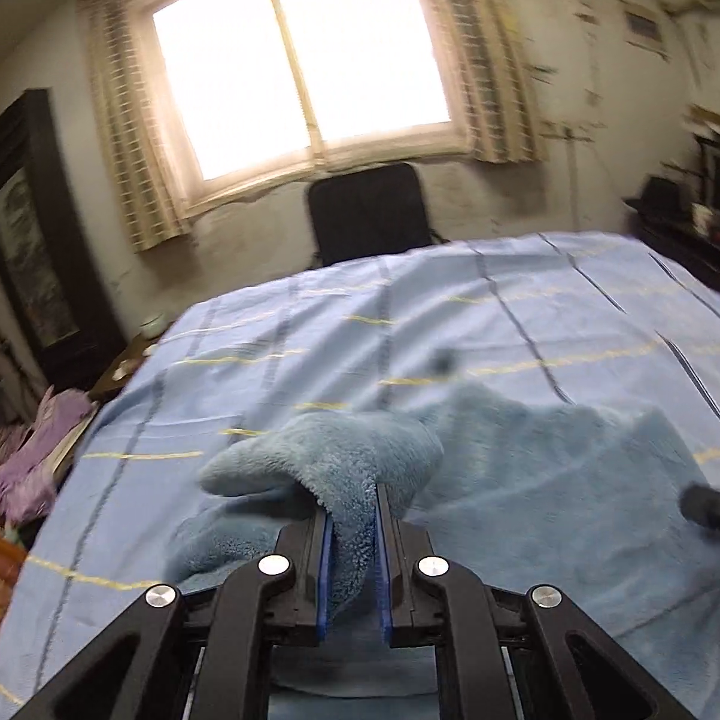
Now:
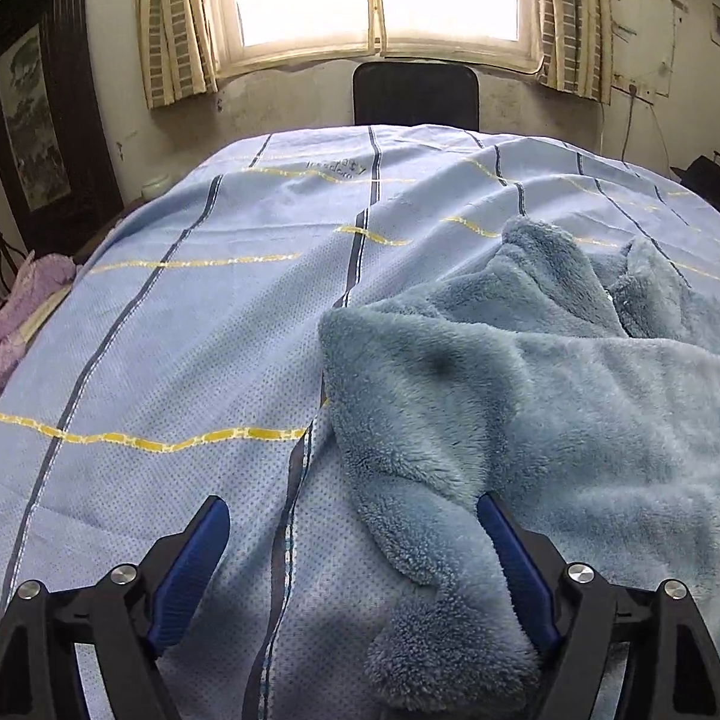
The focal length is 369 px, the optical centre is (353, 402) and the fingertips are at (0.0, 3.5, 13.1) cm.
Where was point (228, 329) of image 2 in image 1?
[157, 515]
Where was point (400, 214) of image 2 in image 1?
[271, 405]
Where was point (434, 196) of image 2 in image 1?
[304, 375]
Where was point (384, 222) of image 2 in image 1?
[258, 416]
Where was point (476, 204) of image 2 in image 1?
[338, 374]
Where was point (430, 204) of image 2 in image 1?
[298, 386]
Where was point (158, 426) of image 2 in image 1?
[121, 575]
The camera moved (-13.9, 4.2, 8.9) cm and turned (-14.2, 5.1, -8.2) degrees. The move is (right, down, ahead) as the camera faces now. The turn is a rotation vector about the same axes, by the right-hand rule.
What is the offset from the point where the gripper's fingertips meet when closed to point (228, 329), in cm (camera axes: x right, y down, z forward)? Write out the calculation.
Match in image 1: (157, 515)
Lens distortion: too large to triangulate
Estimated depth: about 19.2 cm
Right of the camera: about -6.9 cm
Down from the camera: about -4.0 cm
From the fingertips = (right, down, depth) - fingertips = (-6.9, -4.0, 19.2) - (0.0, 3.5, 13.1) = (-6.9, -7.5, 6.1) cm
Between the fingers? no
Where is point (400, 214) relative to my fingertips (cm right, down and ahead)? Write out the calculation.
Match in image 1: (271, 405)
Lens distortion: large, but it has little effect on this depth
Without the rotation = (271, 405) rotated by (14.2, -5.1, 8.2) degrees = (239, 296)
Shift in x = 239 - 400 = -161 px
Pixels from centre = 239 - 353 = -114 px
Depth = (focal length * move right - pixels from centre * move ahead) / shift = (369 * (-13.9) - (-114) * 8.9) / (-161) = (-5129.1 - (-1014.6)) / (-161) = -4114.5 / (-161) = 25.6 cm
Right of the camera: about 3.6 cm
Down from the camera: about -14.4 cm
From the fingertips = (right, down, depth) - fingertips = (3.6, -14.4, 25.6) - (0.0, 3.5, 13.1) = (3.6, -17.9, 12.5) cm
Between the fingers? no
